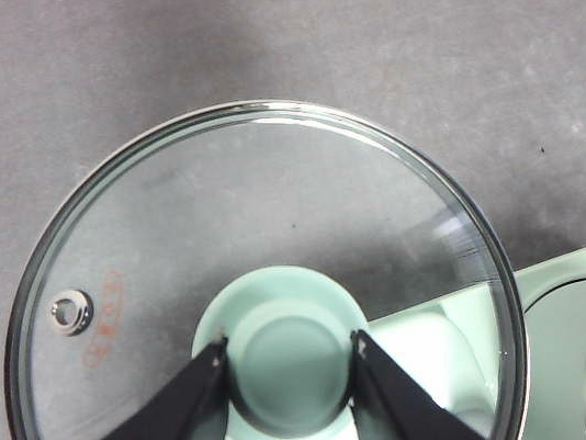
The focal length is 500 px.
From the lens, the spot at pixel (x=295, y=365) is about 0.106 meters away.
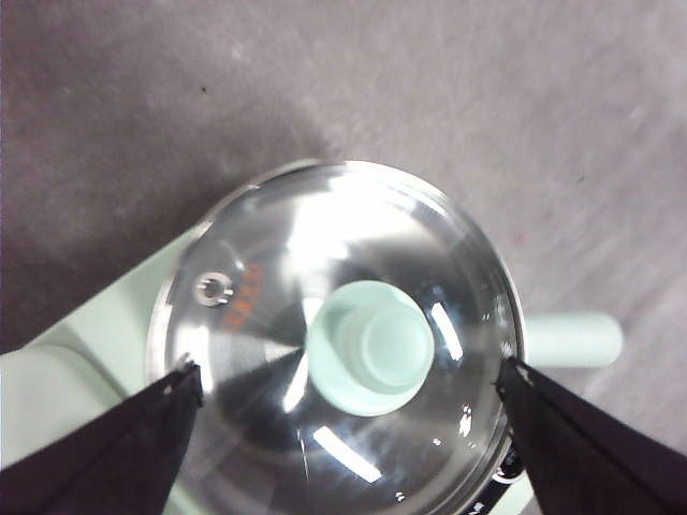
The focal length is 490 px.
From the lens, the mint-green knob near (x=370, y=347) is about 0.155 meters away.
